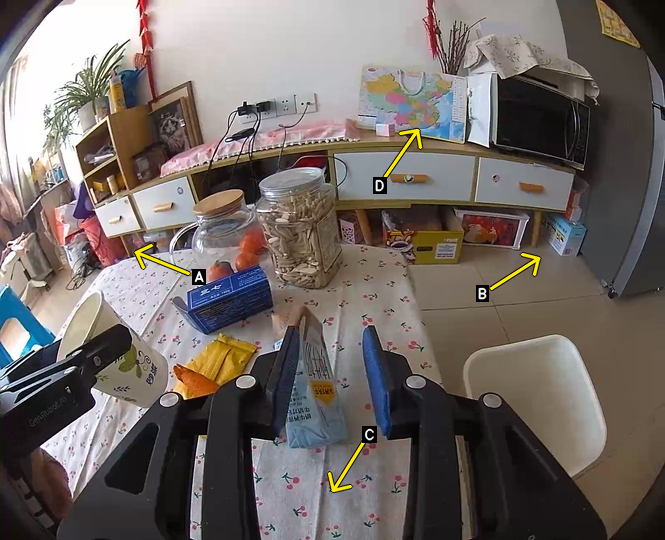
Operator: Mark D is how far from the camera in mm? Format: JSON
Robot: {"value_mm": 811}
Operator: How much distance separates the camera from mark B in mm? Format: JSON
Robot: {"value_mm": 822}
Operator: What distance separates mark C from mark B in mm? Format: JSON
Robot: {"value_mm": 1119}
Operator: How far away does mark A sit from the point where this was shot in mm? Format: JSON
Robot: {"value_mm": 1183}
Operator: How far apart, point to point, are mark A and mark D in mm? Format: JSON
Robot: {"value_mm": 1576}
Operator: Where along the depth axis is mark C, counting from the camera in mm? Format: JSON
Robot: {"value_mm": 157}
